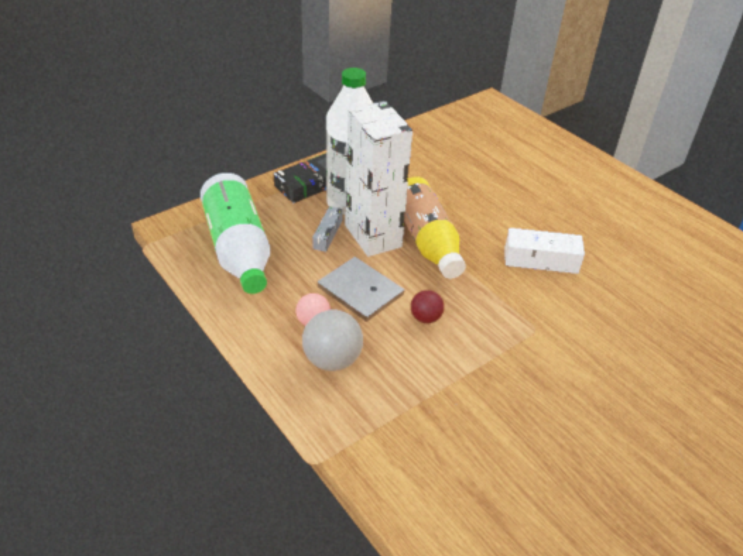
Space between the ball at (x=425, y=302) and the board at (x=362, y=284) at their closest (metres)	0.03
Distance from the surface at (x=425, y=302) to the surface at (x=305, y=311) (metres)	0.14
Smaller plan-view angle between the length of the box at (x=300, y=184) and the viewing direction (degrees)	50
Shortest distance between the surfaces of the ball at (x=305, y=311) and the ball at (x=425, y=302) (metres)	0.09
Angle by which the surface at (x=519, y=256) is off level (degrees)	90
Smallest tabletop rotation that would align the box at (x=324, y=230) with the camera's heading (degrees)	14
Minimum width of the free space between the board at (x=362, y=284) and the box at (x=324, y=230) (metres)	0.04
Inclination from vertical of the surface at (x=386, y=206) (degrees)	0
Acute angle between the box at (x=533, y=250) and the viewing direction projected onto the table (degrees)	85
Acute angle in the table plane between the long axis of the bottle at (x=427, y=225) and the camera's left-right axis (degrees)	74
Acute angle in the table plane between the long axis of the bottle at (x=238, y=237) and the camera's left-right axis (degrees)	71
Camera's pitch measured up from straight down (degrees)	47
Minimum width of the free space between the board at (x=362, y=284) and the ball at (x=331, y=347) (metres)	0.04
